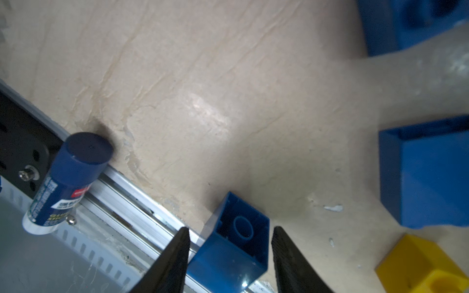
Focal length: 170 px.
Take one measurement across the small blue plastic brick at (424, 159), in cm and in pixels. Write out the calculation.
Actual size: about 4.1 cm
Opposite edges: (423, 123), (427, 225)
Size in pixels = sqrt((427 - 423)^2 + (225 - 123)^2) = 102 px
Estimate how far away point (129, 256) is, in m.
0.153
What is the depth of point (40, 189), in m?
0.112
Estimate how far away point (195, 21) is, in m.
0.079
